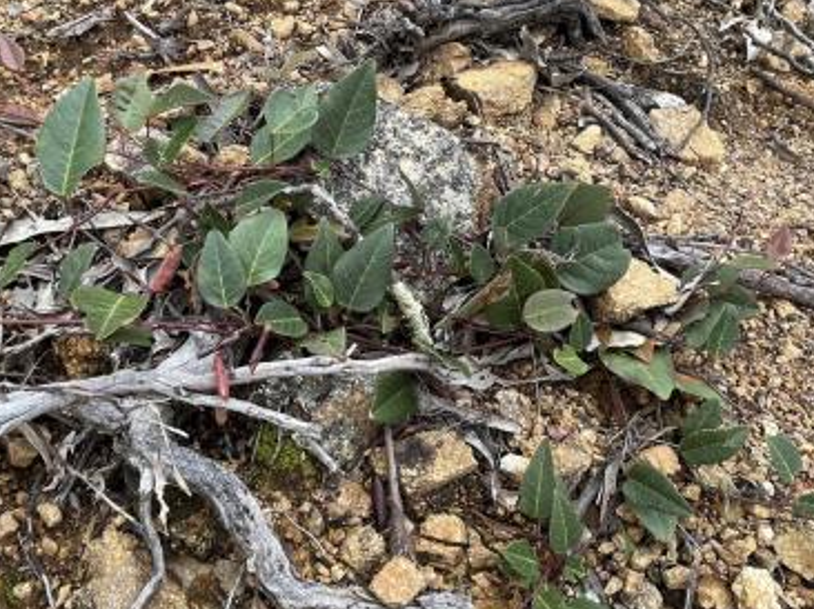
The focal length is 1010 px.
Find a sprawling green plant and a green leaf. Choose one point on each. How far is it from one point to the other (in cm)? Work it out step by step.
Sprawling green plant: pixel (345, 303), depth ≈ 67.3 cm
Green leaf: pixel (70, 141), depth ≈ 70.5 cm
Offset in the image plane ≈ 22.4 cm
Depth offset = 70.5 − 67.3 = 3.2 cm
Straight-line distance = √(offset in the image plane² + depth offset²) = √(22.4² + 3.2²) = 22.6 cm
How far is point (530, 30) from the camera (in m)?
0.937
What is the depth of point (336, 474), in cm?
66.4
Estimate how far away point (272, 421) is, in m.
0.645
